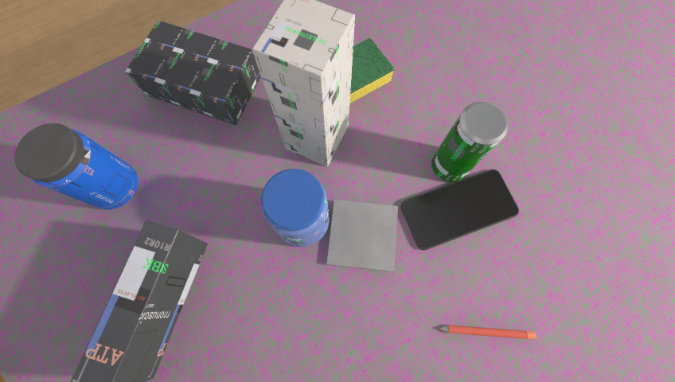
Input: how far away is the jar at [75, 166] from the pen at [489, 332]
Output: 52.0 cm
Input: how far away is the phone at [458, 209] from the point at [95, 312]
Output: 49.6 cm
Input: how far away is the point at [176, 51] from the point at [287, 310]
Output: 39.2 cm
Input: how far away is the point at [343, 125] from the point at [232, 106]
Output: 16.0 cm
